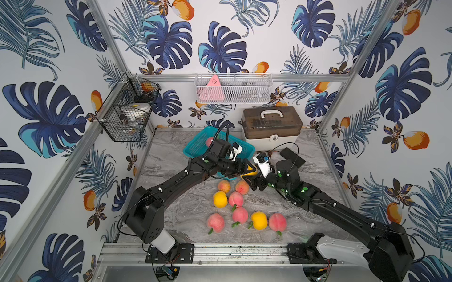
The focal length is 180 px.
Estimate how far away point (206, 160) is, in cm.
62.0
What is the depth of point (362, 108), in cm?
87.7
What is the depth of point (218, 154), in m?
0.640
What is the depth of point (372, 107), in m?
0.816
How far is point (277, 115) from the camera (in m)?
1.020
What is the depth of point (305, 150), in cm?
113.3
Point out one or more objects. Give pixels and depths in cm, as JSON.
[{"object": "yellow peach front", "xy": [260, 220], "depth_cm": 80.2}, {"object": "brown lidded storage box", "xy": [272, 128], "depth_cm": 96.3}, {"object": "yellow peach", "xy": [220, 200], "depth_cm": 85.8}, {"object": "pink peach", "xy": [278, 223], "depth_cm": 78.0}, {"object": "pink peach", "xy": [240, 214], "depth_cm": 80.6}, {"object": "black phone", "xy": [287, 153], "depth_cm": 109.0}]
